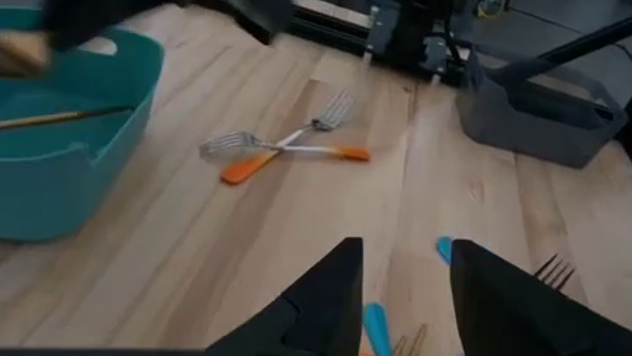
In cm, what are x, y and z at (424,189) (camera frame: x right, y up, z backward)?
(11.3, -1.2, -47.5)

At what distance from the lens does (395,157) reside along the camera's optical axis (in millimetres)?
507

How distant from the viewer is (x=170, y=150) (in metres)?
0.439

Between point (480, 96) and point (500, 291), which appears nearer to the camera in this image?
point (500, 291)

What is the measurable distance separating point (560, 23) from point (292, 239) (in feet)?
13.654

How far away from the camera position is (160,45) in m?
0.440

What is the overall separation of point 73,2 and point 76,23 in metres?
0.011

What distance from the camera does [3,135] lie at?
1.329 ft

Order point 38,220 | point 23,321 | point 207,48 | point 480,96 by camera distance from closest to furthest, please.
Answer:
1. point 23,321
2. point 38,220
3. point 480,96
4. point 207,48

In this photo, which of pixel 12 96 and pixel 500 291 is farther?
pixel 12 96

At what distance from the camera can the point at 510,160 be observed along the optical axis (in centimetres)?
55.7

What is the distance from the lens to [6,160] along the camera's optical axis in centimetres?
29.1

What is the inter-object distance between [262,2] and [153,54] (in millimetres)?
210

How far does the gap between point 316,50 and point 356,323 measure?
24.33 inches

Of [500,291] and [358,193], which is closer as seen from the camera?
[500,291]

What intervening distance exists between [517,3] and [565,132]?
3.967 m

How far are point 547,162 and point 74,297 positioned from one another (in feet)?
1.727

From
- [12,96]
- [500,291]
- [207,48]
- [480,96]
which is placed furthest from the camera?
[207,48]

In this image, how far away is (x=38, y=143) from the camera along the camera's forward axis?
1.336 ft

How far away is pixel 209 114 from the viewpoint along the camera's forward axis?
19.51 inches

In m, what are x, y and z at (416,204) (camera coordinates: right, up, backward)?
(0.099, -0.026, -0.452)

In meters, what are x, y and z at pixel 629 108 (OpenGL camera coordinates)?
(0.466, 0.104, -0.647)

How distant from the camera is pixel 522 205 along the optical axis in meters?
0.487
